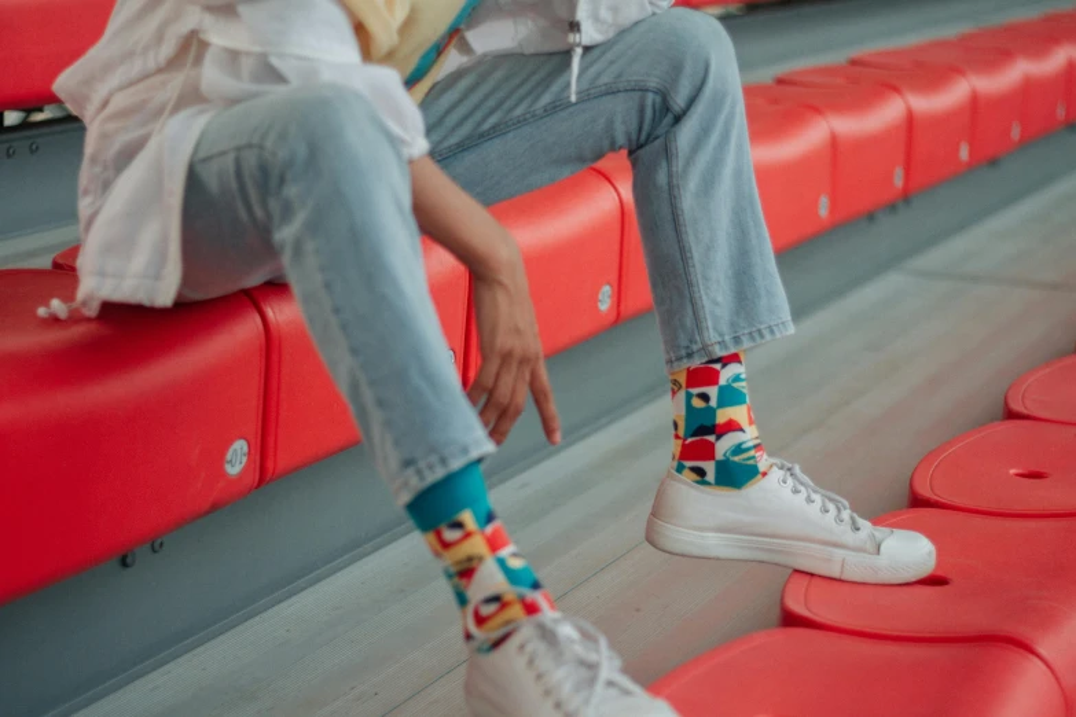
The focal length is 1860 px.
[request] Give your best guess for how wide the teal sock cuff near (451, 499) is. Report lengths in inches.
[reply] 2.7 inches
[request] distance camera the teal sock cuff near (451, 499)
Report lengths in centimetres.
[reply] 160.0 centimetres
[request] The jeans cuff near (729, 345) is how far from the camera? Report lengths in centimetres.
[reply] 199.6 centimetres
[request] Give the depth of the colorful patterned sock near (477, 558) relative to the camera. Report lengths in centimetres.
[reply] 162.2 centimetres
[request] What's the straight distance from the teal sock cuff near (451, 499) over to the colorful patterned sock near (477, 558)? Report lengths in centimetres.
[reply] 6.2 centimetres
